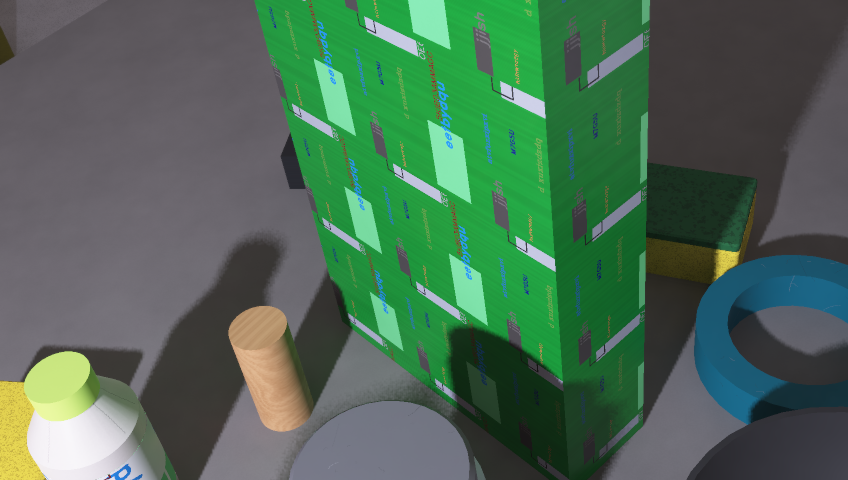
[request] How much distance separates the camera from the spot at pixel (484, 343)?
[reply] 0.492 meters
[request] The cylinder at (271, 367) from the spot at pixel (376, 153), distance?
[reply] 0.135 meters
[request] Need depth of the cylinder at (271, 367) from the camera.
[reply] 0.532 meters
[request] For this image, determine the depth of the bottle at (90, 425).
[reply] 0.471 meters
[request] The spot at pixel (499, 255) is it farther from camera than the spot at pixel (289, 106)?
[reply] nope
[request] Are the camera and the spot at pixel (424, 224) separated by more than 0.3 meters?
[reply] yep
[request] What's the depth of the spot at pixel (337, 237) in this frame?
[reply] 0.555 meters
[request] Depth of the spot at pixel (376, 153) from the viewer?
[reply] 0.467 meters
